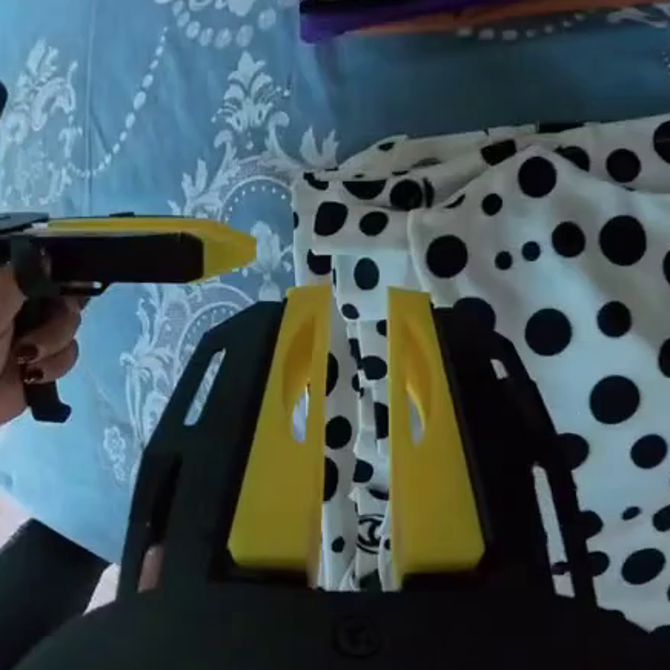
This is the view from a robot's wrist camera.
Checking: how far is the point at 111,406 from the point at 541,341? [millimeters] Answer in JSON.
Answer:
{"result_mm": 493}
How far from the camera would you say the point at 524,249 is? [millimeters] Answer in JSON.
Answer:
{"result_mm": 253}
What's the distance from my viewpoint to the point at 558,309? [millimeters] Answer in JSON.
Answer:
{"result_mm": 248}
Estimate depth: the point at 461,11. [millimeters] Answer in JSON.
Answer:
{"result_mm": 258}
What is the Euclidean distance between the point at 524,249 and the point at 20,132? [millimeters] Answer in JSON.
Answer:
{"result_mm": 819}
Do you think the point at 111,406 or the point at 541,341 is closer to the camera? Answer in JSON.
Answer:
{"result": "point at 541,341"}
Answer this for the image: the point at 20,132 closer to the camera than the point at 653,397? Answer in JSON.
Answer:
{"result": false}
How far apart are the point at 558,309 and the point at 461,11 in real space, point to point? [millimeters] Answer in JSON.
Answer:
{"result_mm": 233}
